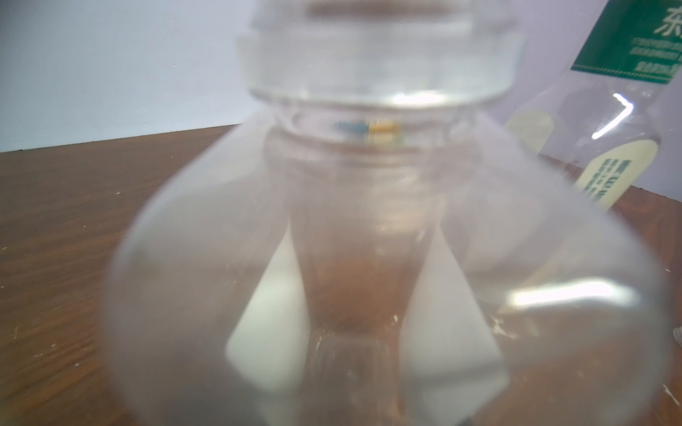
The round bottle located at <620, 110> appears at a camera distance of 5 in.
The camera is separated from the spot at <66, 90> by 13 in.
Comparing the spot at <61, 90> and the spot at <212, 114>, the smaller distance from the camera belongs to the spot at <61, 90>.
The distance separating the spot at <233, 28> and the round bottle located at <620, 110> is roughly 21 in.
Looking at the spot at <156, 59> and the spot at <133, 271>, the one further back is the spot at <156, 59>.
The camera sees the spot at <604, 45> at a depth of 4 in.
The camera depth at the spot at <233, 28> is 17 in.
